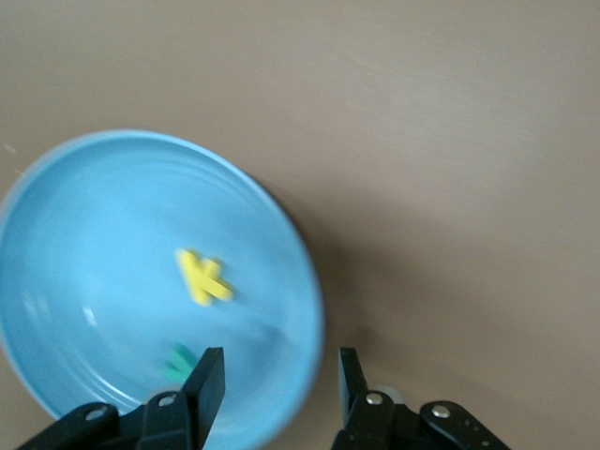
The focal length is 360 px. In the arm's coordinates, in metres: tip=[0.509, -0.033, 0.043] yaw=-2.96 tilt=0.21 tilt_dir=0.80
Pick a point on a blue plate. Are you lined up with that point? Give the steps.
Blue plate: pixel (66, 216)
Going straight down, the gripper lands at: (295, 328)
Offset right in the image ≈ -0.138 m
Offset up in the image ≈ 0.061 m
Image right, in the arm's axes = (cos(yaw), sin(yaw)) = (cos(-2.96), sin(-2.96)) = (-0.984, -0.181)
Image up, in the arm's axes = (-sin(yaw), cos(yaw)) = (0.181, -0.984)
Move = offset right * image right + offset up * image up = -0.138 * (-0.984, -0.181) + 0.061 * (0.181, -0.984) = (0.147, -0.035) m
New position = tip + move = (0.509, -0.033) + (0.147, -0.035) = (0.656, -0.068) m
Length of the move = sqrt(0.147^2 + (-0.035)^2) = 0.151 m
Lined up (within 0.02 m)? 0.151 >= 0.02, so no
